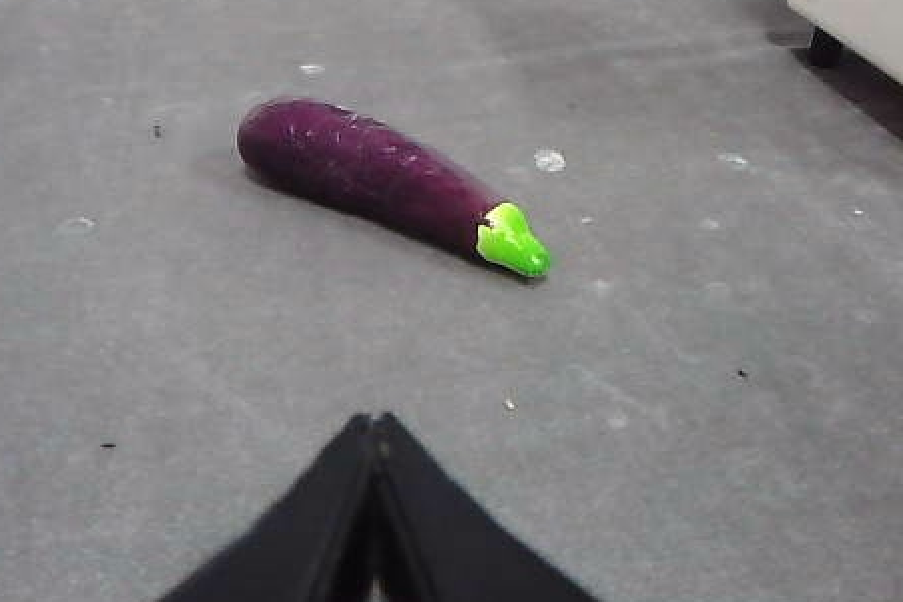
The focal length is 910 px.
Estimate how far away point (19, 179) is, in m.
0.449
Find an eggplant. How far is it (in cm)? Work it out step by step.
Pixel: (390, 183)
Edges: (383, 225), (415, 140)
Size in the image = sqrt((415 - 383)^2 + (225 - 140)^2) = 91 px
Physical size: about 3.9 cm
Distance from the camera = focal length * physical size / size in the image = 910 * 3.9 / 91 = 39.0 cm
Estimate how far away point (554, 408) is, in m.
0.304
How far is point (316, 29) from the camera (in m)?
0.627
